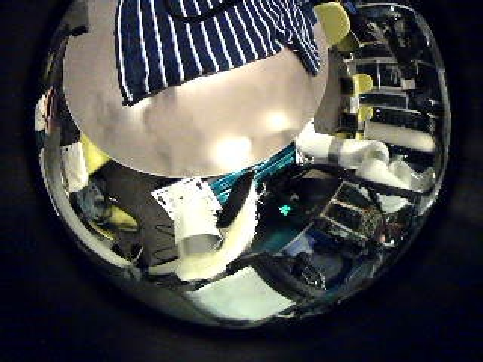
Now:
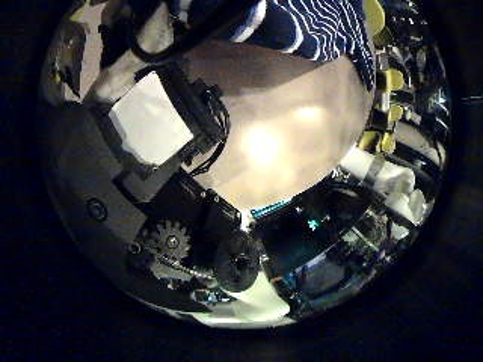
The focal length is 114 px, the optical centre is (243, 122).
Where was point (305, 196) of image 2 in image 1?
[271, 181]
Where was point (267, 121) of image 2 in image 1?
[212, 85]
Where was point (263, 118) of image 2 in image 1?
[208, 82]
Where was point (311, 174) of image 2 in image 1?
[263, 143]
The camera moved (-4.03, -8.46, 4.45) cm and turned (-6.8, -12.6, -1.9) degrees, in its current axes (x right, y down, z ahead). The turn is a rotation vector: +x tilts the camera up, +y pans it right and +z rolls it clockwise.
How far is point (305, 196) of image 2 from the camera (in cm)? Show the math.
In image 1: (271, 181)
Lens distortion: too large to triangulate
Estimated depth ≈ 31.1 cm
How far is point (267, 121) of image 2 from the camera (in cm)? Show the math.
In image 1: (212, 85)
Lens distortion: small
With the camera's turn undone = (212, 85) rotated by (6.8, 12.6, 1.9) degrees = (238, 70)
Shift in y = 70 - 121 = -51 px
Pixels from centre = 70 - 122 = -52 px
Depth = (focal length · move down - pixels from centre · move ahead) / shift = (114 · (-8.46) - (-52) · 4.45) / (-51) = (-964.44 - (-231.4)) / (-51) = -733.04 / (-51) = 14.4 cm
